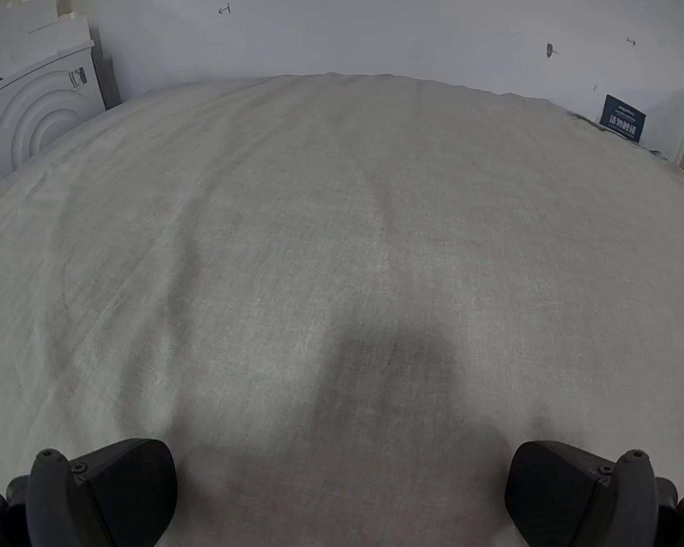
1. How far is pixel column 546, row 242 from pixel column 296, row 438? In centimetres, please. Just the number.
17.0
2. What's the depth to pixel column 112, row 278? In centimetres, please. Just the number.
13.1
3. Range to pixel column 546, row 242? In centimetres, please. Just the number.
15.0
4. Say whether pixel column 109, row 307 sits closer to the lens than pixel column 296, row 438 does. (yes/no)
no
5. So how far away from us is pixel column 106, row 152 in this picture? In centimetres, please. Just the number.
30.5
